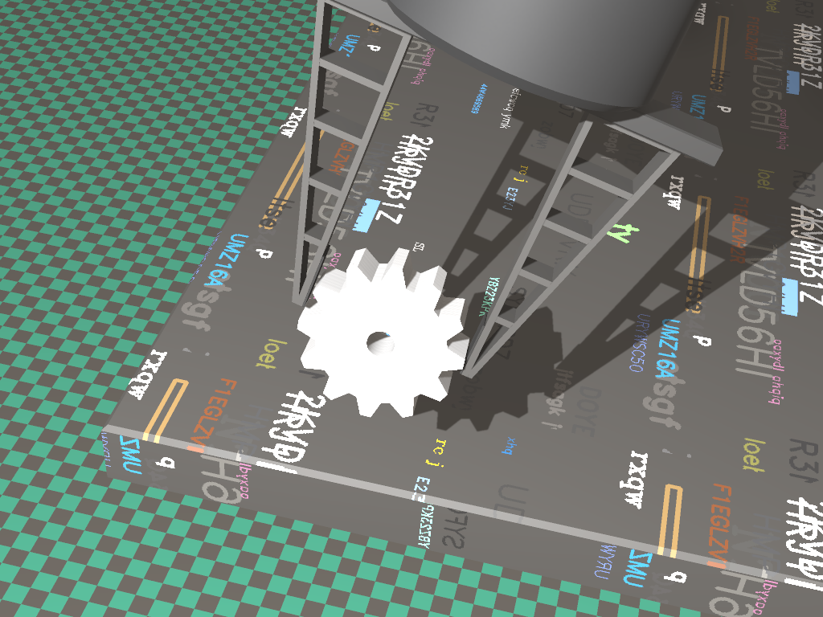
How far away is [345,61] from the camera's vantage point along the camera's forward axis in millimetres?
360

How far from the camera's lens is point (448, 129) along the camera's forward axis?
0.657 meters

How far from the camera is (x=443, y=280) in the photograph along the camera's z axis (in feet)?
1.259

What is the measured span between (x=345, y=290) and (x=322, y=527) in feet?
4.344

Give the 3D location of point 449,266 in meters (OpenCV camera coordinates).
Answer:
(0.017, -0.019, 0.572)

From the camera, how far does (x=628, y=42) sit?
0.314m

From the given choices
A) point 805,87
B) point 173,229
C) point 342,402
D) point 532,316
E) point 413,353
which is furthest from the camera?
point 173,229

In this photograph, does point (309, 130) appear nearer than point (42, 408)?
Yes

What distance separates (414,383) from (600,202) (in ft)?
0.833

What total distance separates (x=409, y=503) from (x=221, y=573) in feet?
3.889

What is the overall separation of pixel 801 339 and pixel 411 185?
0.635 ft

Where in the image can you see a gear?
(395, 312)

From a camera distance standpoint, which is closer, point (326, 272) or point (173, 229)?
point (326, 272)

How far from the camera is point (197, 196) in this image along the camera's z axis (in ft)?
7.221

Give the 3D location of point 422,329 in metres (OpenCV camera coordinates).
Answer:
(0.003, 0.006, 0.383)

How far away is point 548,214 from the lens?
369 millimetres

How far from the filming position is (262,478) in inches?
18.96

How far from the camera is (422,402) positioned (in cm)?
50.6
